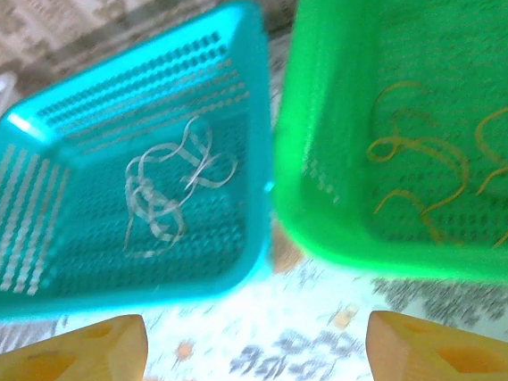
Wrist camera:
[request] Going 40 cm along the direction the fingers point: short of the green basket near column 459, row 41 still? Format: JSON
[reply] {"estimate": false}
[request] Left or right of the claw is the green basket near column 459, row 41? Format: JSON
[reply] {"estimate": "right"}
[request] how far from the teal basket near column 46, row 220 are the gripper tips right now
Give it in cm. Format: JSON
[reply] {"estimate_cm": 41.4}
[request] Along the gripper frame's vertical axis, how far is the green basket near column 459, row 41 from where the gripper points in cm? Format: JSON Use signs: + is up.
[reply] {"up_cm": 6.8}
